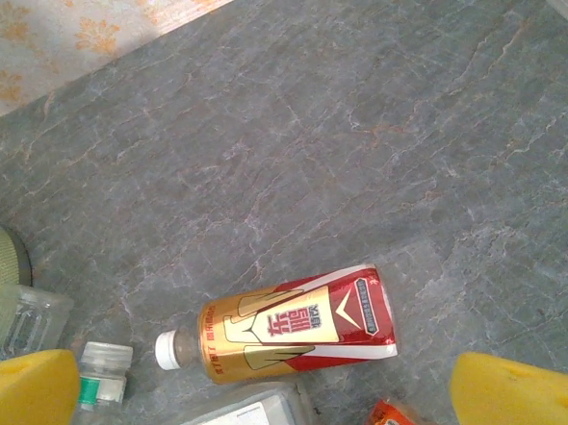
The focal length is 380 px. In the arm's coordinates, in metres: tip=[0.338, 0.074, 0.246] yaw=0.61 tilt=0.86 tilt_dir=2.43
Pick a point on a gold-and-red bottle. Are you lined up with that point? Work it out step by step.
Gold-and-red bottle: at (329, 319)
Going straight down, the gripper lands at: (344, 370)
Error right in the image ≈ -0.002 m
Error up in the image ≈ 0.032 m
Image right, in the arm's axes = (cos(yaw), sin(yaw)) = (cos(0.61), sin(0.61)) = (0.820, 0.573)
Image up, in the arm's axes = (-sin(yaw), cos(yaw)) = (-0.573, 0.820)
Move = error right × image right + error up × image up = -0.002 × (0.820, 0.573) + 0.032 × (-0.573, 0.820) = (-0.020, 0.025) m
Target = tip + move = (0.338, 0.074) + (-0.020, 0.025) = (0.318, 0.099) m
Distance to move = √((-0.020)² + 0.025²) = 0.032 m
Lined up (within 0.02 m)? 0.032 ≥ 0.02, so no
